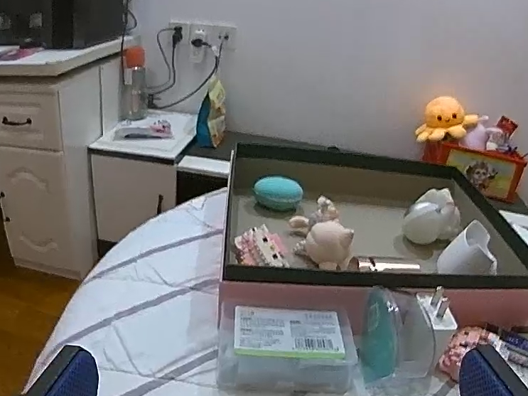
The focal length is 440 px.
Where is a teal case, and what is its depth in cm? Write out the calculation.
Location: (278, 190)
Edge pixels: (252, 189), (302, 198)
Size in the image = sqrt((302 - 252)^2 + (198 - 189)^2) = 51 px
Actual size ≈ 5.3 cm
Distance = focal length * actual size / size in the image = 440 * 5.3 / 51 = 45.7 cm
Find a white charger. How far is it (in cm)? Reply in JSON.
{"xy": [439, 327], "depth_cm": 27.5}
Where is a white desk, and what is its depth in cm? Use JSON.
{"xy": [1, 68], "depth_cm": 100.0}
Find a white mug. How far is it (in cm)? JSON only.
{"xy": [467, 251], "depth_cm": 35.1}
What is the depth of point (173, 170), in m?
1.268
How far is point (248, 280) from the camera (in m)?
0.294
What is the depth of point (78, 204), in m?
1.270
